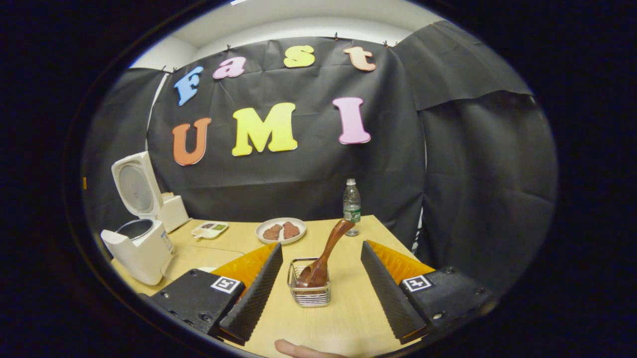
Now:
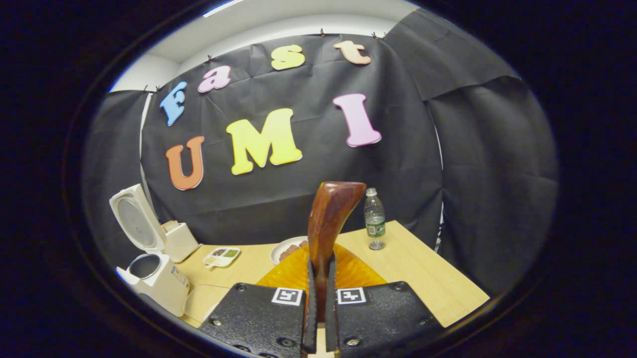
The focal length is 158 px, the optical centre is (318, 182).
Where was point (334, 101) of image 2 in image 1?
[334, 102]
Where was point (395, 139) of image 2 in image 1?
[384, 143]
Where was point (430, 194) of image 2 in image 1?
[410, 198]
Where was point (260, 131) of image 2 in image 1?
[263, 120]
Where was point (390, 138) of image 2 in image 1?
[380, 141]
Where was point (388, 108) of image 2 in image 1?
[382, 113]
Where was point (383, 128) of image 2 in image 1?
[374, 131]
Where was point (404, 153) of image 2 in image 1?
[390, 155]
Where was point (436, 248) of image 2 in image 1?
[413, 250]
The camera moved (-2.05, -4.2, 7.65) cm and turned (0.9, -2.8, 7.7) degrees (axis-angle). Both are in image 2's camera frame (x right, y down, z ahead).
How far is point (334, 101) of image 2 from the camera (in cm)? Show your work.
Match in image 1: (334, 102)
Lens distortion: too large to triangulate
Estimated depth ≈ 65.6 cm
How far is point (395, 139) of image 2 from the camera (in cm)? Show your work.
Match in image 1: (384, 143)
Lens distortion: too large to triangulate
Estimated depth ≈ 68.7 cm
